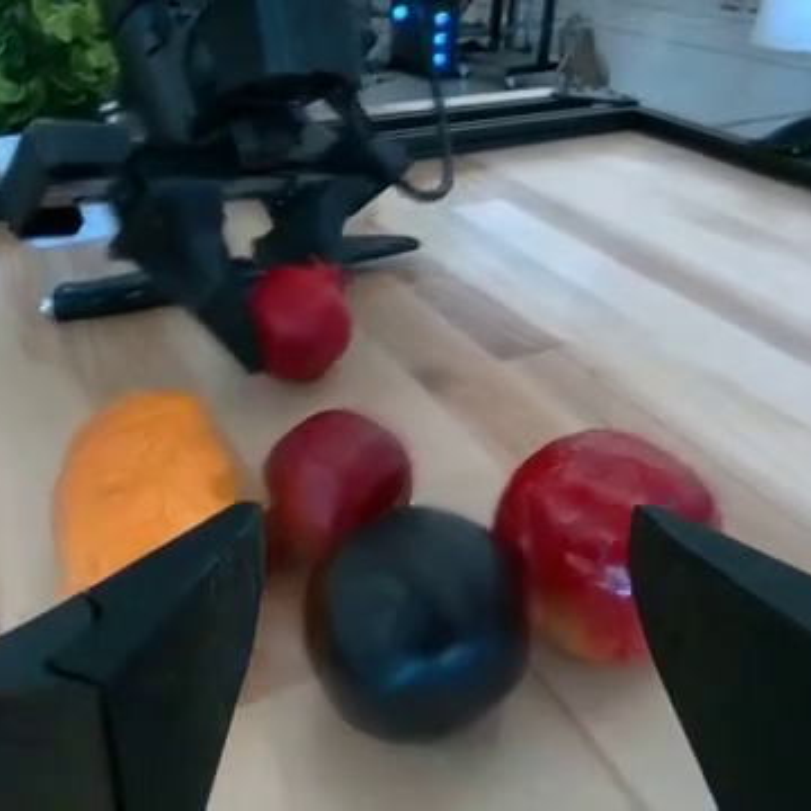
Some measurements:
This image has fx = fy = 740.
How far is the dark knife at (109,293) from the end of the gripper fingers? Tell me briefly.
Approximately 305 millimeters.
